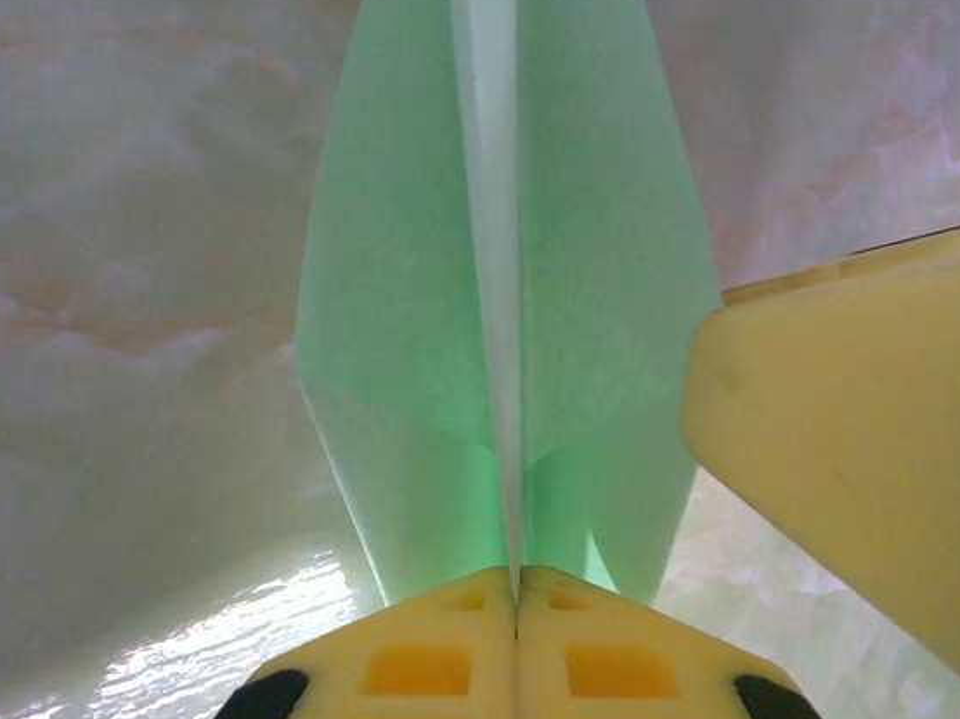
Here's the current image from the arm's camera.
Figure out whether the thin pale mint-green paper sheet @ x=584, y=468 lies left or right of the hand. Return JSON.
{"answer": "right"}

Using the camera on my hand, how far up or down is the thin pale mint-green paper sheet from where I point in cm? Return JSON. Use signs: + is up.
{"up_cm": 0.3}

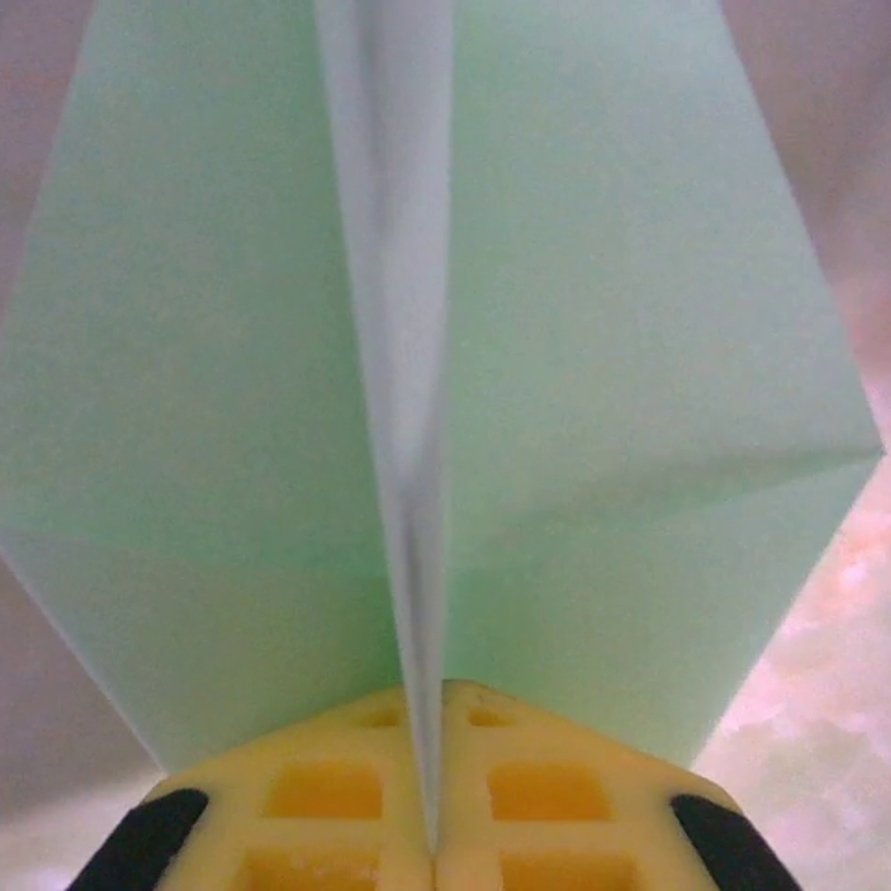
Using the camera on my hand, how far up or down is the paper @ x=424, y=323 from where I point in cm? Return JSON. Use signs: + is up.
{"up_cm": 4.1}

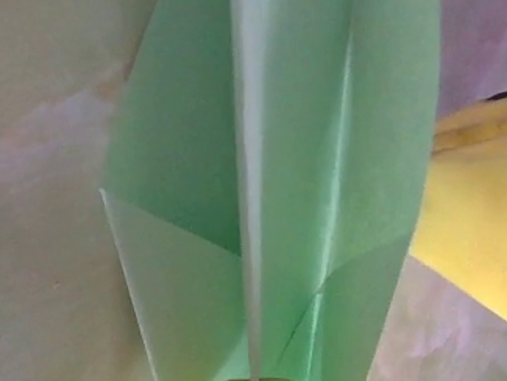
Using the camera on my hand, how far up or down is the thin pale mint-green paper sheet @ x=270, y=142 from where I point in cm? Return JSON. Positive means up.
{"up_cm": 3.2}

